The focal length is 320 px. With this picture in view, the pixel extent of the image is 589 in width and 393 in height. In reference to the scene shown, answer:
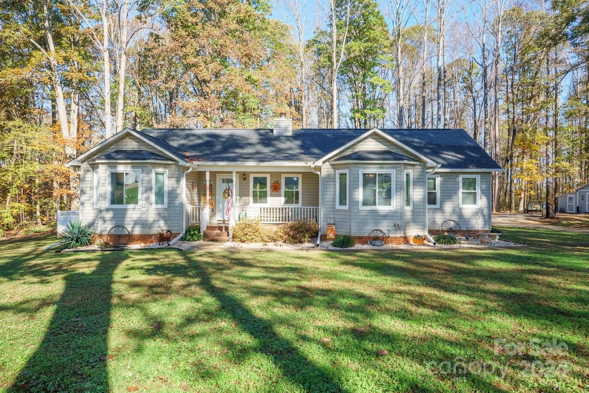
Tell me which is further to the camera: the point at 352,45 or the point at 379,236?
the point at 352,45

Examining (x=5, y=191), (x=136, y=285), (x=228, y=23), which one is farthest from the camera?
(x=228, y=23)

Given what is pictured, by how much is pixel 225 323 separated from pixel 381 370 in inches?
86.7

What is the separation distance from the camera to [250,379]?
10.2 ft

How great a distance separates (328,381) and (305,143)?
12956 mm

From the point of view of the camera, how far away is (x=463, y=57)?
33094 mm

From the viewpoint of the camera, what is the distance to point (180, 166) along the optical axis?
41.5 ft

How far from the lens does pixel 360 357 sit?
3512 millimetres

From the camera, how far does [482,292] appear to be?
5809 mm

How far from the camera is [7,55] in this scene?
1947cm

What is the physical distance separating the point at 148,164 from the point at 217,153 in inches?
119

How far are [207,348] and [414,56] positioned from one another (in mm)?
37315

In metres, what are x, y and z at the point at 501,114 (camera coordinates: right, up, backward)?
(21.75, 8.59, -33.66)

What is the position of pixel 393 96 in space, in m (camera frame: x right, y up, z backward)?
(10.90, 10.94, -35.16)

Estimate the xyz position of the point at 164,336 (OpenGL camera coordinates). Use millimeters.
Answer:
(-1644, -1772, -4055)

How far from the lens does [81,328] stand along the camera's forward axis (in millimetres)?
4285

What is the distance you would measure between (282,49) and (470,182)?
20.2 meters

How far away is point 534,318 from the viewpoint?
4555mm

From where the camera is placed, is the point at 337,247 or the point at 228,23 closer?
the point at 337,247

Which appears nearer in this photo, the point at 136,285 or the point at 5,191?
the point at 136,285

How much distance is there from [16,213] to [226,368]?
64.6 ft

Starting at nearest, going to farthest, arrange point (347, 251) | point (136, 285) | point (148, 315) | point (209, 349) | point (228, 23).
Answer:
1. point (209, 349)
2. point (148, 315)
3. point (136, 285)
4. point (347, 251)
5. point (228, 23)

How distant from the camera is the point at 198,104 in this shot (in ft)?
75.3
